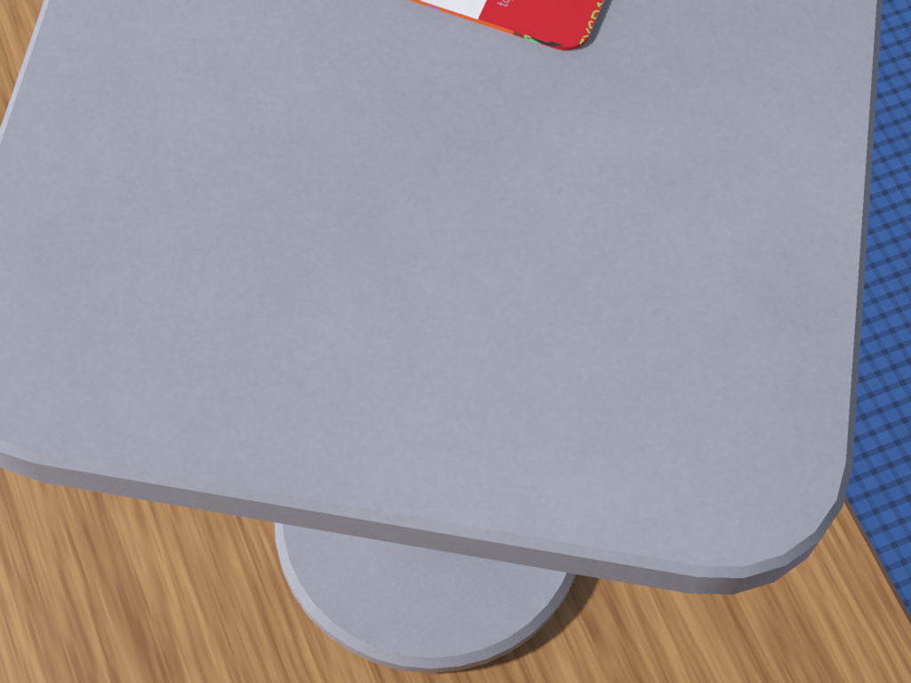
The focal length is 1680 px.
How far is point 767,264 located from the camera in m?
0.202

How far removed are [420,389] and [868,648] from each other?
241 millimetres

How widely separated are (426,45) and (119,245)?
47 mm

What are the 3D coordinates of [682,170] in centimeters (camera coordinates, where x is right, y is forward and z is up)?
(2.8, 20.7, 2.1)

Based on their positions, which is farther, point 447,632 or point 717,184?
point 447,632

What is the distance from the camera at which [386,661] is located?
38.7 cm

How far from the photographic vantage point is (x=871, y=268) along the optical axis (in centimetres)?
130.9

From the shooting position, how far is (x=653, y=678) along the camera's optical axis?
0.394 m

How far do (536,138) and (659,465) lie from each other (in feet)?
0.149

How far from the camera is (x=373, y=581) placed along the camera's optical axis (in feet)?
1.292

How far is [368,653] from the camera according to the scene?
15.26 inches

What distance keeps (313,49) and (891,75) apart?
1251 millimetres

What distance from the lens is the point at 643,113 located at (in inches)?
8.29

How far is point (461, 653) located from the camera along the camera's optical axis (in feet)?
1.270

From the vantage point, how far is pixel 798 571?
40.8 centimetres

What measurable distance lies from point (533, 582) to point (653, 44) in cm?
20.4

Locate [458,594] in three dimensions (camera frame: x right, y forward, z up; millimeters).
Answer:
(1, 393, -59)

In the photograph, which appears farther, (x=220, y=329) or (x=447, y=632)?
(x=447, y=632)

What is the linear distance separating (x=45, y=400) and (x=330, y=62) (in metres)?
0.056

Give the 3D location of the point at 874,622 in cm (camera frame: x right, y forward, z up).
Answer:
(10.1, 40.3, -6.7)

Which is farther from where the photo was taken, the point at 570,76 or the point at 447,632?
the point at 447,632
